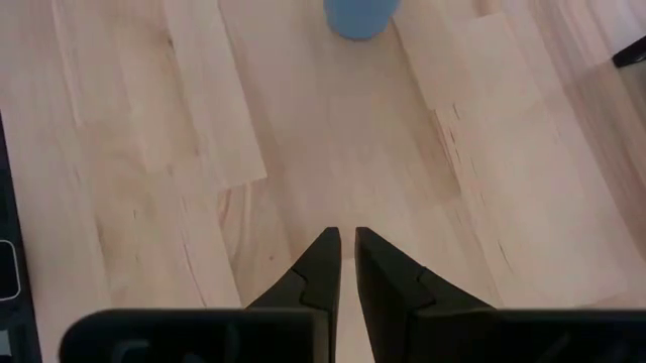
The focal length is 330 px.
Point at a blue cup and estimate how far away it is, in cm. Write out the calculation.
Location: (357, 16)
Edges: (327, 20), (389, 20)
Size in the image = 389 - 327 = 62 px
Real size ≈ 4.9 cm
Distance = focal length × real size / size in the image = 330 × 4.9 / 62 = 26.1 cm
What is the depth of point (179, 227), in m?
0.250
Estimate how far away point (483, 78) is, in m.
0.268
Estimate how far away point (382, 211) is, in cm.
25.1
